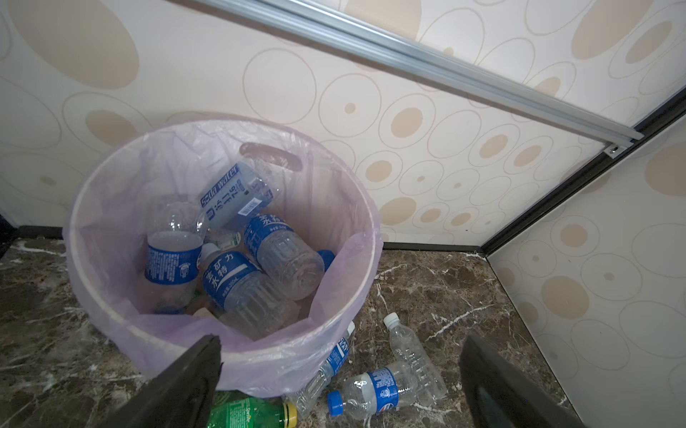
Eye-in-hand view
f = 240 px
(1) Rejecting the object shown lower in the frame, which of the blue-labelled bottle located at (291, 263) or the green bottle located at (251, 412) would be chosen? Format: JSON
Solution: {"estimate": "the blue-labelled bottle"}
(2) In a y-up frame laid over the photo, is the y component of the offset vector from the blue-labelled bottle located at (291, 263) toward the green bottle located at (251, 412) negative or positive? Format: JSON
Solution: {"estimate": "negative"}
